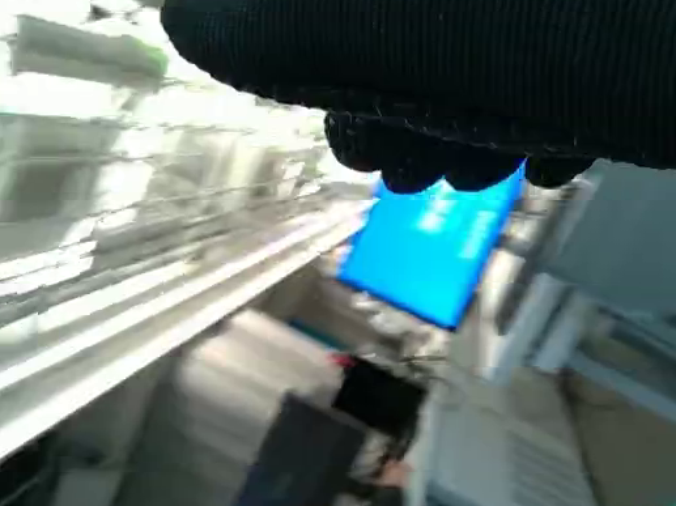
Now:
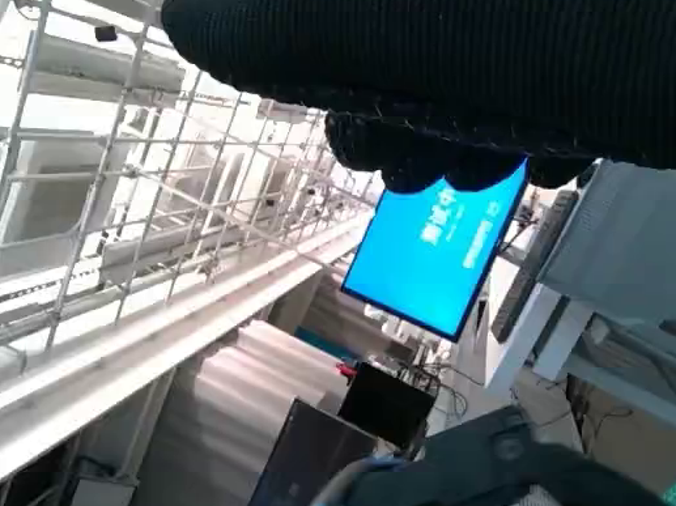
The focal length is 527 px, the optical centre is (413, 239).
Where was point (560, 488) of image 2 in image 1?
moved
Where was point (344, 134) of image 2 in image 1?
on the gripper
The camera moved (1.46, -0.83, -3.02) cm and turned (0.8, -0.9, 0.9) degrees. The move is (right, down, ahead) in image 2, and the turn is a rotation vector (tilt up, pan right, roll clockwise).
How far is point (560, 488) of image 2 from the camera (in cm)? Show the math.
Same point in image 1: it moved, so can't triangulate
Depth by eye ≈ 13.0 cm
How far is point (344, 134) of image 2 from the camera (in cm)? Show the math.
Same point in image 1: it moves with the camera, so can't triangulate
Depth by eye ≈ 10.3 cm
